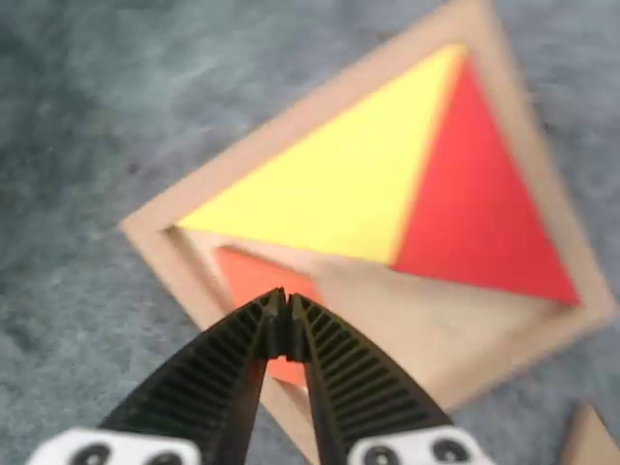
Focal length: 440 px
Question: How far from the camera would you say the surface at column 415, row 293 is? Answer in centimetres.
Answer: ~15.0 cm

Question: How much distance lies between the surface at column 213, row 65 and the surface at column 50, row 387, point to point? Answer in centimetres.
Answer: ~12.1 cm

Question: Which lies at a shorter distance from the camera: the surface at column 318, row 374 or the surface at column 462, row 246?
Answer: the surface at column 318, row 374

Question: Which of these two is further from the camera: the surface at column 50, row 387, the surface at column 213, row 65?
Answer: the surface at column 50, row 387

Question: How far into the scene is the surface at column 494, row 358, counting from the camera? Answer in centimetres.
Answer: ~16.0 cm

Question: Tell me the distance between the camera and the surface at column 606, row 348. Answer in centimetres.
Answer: ~16.6 cm

